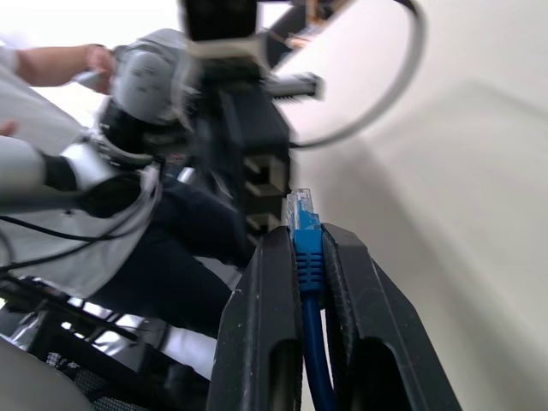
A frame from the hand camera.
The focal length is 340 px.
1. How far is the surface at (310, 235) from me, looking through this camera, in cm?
Looks like 8.7 centimetres.
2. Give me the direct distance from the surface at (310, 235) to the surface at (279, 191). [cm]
About 4.8 centimetres.
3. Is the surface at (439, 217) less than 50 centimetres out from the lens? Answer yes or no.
yes
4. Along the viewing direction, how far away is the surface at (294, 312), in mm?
It's 62 millimetres away.
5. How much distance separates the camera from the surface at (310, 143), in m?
It's about 0.335 metres away.
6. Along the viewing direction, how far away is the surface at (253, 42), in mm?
Looks like 165 millimetres.
